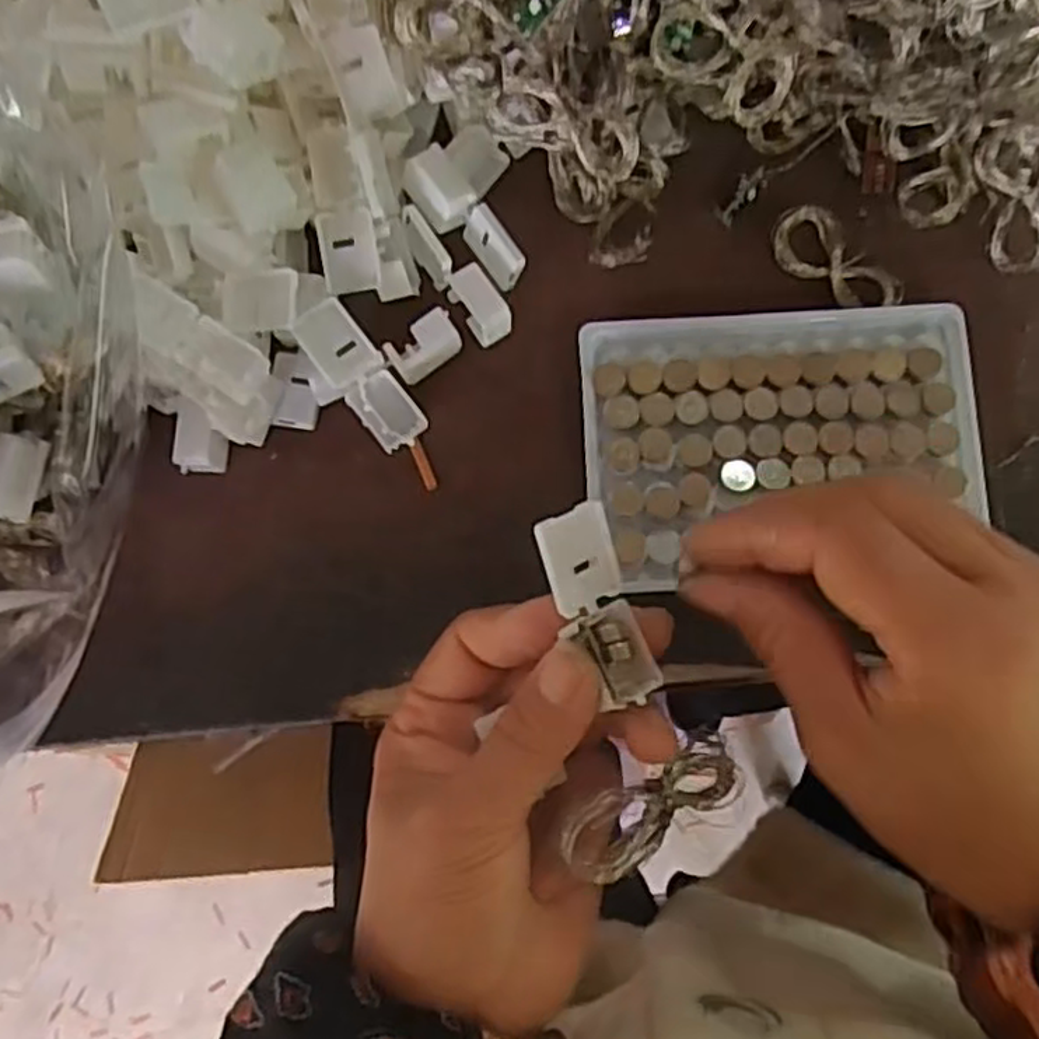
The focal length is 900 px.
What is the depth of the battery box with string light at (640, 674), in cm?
24.3
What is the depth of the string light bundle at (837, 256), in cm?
31.7
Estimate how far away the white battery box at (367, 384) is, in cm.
31.3
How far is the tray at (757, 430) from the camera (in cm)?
30.5
